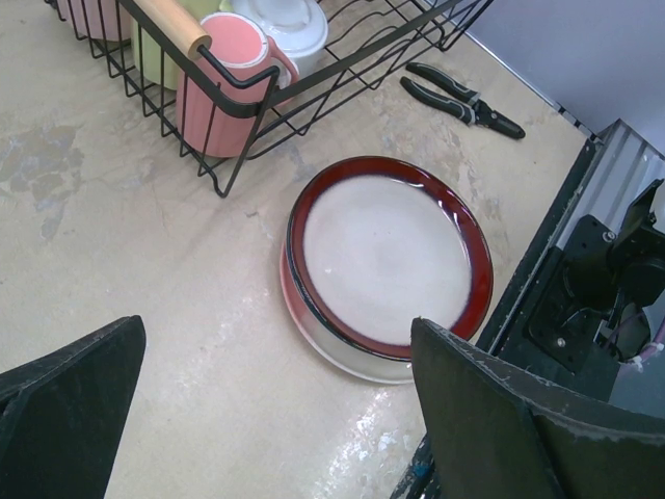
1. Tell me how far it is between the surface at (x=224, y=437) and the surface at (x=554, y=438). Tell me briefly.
Measured point to point, the surface at (x=224, y=437) and the surface at (x=554, y=438) are 33.6 centimeters apart.
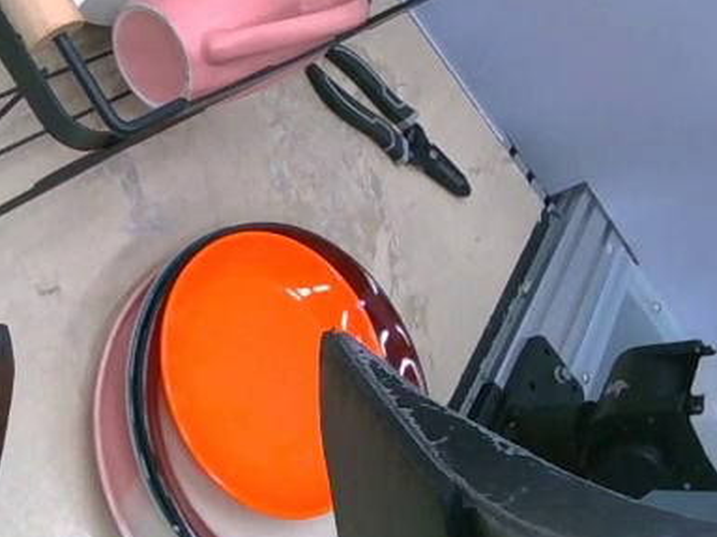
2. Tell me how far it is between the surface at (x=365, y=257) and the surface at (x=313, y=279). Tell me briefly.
Measured point to point, the surface at (x=365, y=257) and the surface at (x=313, y=279) are 11.6 centimeters apart.
